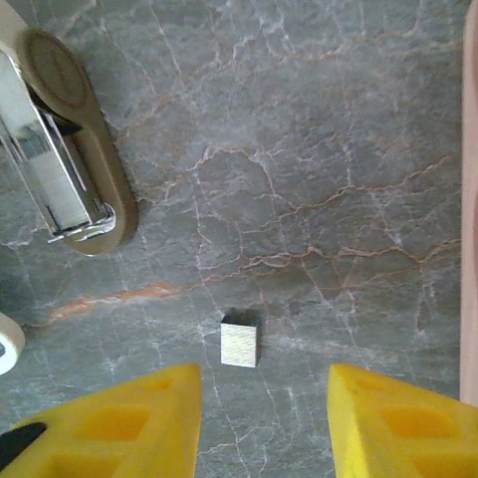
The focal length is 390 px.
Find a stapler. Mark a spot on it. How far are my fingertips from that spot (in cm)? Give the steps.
Where the fingertips would meet: at (265, 382), depth: about 9.3 cm
Stapler: at (22, 94), depth: about 10.6 cm
Forward = object depth - fingertip depth = 10.6 - 9.3 = 1.3 cm
Right of the fingertips: about -6.7 cm
Down from the fingertips: about -7.4 cm
Straight-line distance = sqrt(forward^2 + right^2 + down^2) = sqrt(1.3^2 + (-6.7)^2 + (-7.4)^2) = 10.1 cm
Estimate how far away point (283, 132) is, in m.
0.116
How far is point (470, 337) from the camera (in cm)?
10.0
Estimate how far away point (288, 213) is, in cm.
12.1
